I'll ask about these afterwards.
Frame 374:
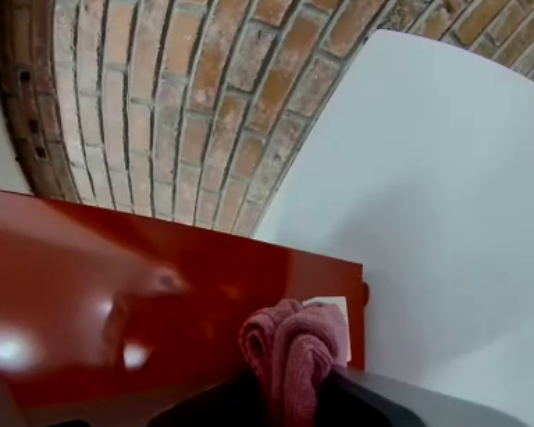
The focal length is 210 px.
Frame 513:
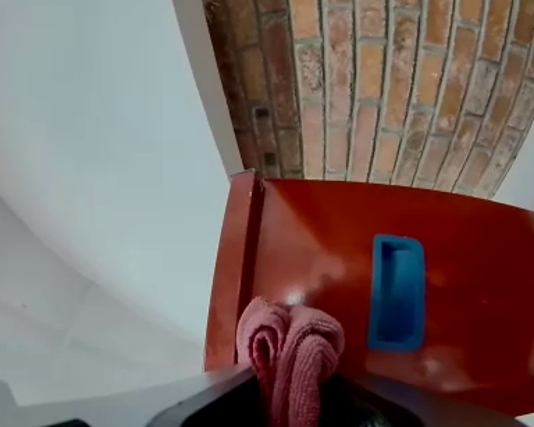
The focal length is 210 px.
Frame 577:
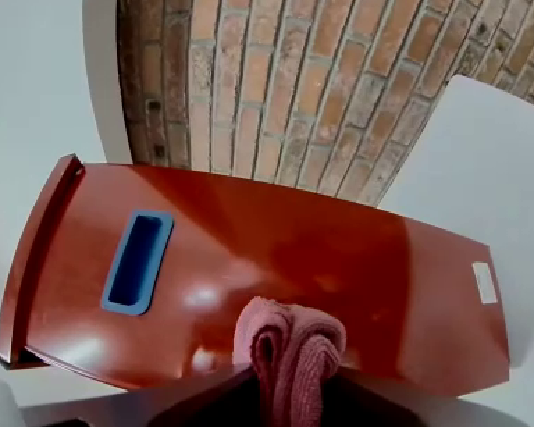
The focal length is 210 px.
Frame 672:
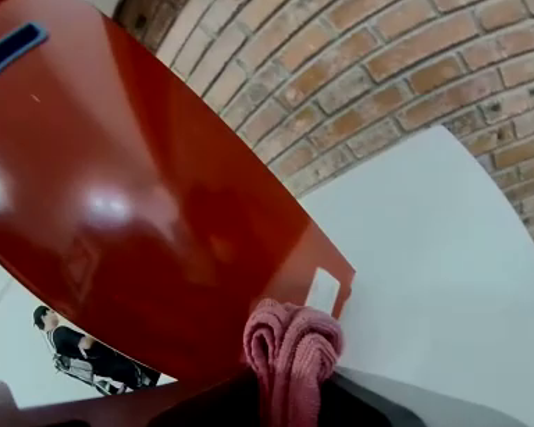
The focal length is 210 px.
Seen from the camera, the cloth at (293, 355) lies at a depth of 0.079 m.
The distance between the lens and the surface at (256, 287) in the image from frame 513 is 0.140 m.
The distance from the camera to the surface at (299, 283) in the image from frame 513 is 0.134 m.
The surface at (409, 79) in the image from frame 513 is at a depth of 0.338 m.
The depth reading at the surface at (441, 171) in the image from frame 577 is 0.345 m.
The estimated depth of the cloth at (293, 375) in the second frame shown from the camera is 0.072 m.
